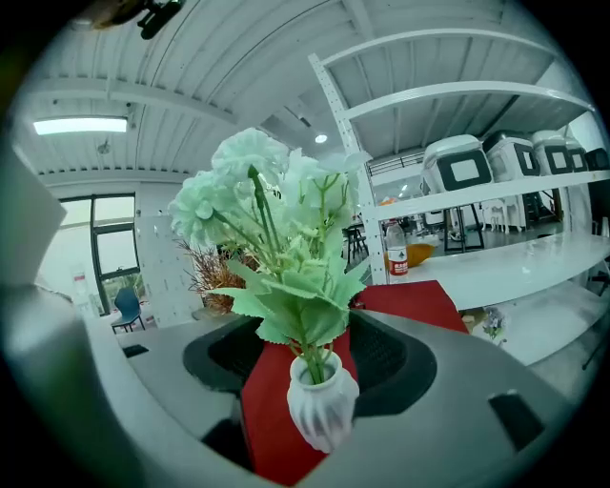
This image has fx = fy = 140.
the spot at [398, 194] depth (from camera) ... 466 cm
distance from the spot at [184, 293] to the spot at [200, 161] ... 237 cm
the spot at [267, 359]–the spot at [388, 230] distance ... 64 cm
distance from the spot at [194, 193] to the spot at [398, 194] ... 603 cm
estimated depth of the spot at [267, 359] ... 22 cm
